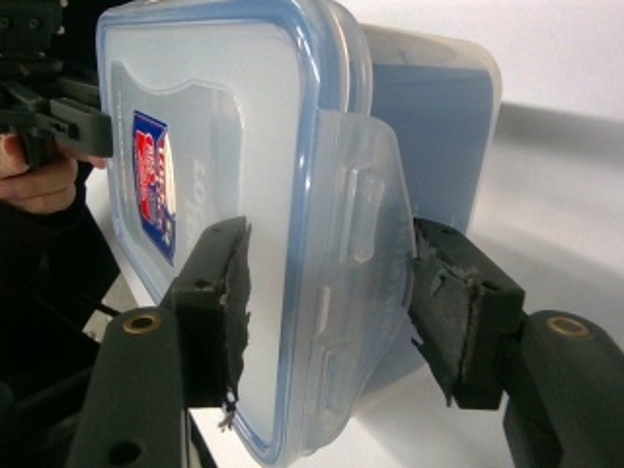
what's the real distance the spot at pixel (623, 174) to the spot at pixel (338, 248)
4.6 in
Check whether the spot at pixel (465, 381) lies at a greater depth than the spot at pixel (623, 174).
no
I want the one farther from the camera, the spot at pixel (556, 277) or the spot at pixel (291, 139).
the spot at pixel (556, 277)
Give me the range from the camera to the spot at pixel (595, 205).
5.9 in
